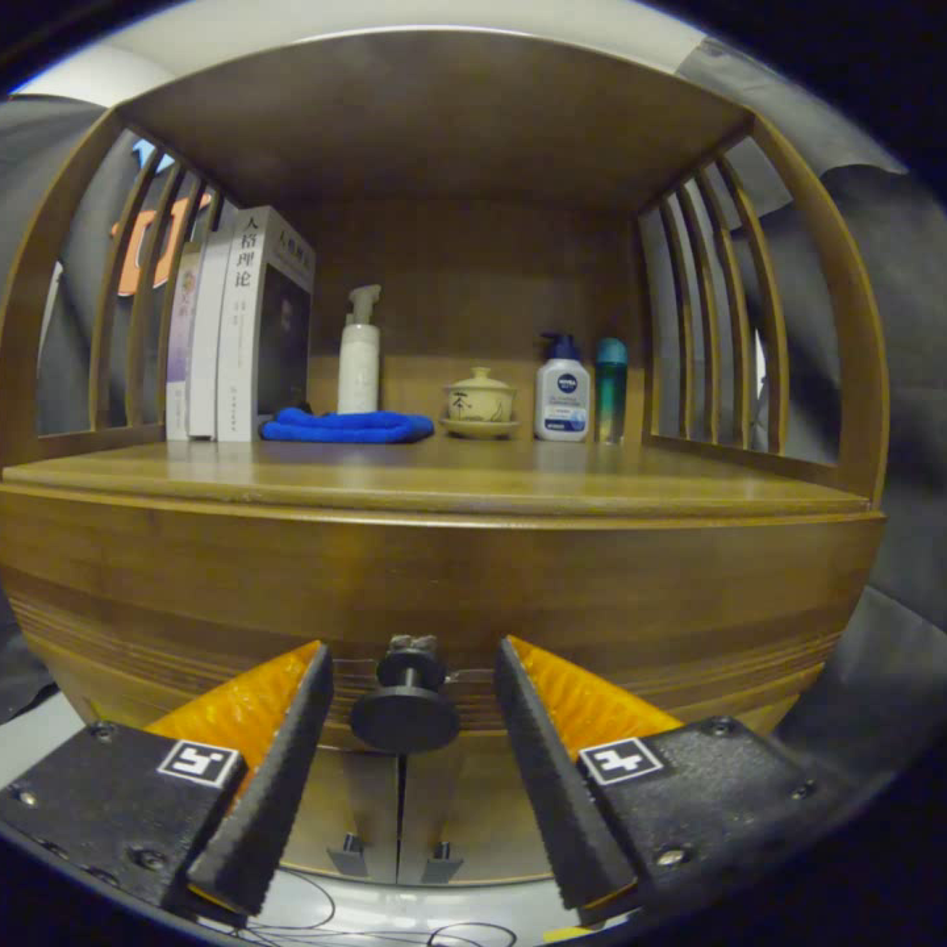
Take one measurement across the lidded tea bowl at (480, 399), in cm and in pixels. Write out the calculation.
Real span ≈ 6.8 cm
Opposite edges: (446, 403), (513, 403)
Apparent span = 513 - 446 = 67 px
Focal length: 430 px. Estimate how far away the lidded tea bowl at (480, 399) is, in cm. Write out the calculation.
Depth = focal length × real span / apparent span = 430 × 6.8 / 67 = 43.6 cm
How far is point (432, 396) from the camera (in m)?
0.486
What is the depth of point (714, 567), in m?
0.138
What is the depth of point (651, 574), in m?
0.140
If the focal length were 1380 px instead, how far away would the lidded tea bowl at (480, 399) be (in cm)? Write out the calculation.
Depth = focal length × real span / apparent span = 1380 × 6.8 / 67 = 140.1 cm
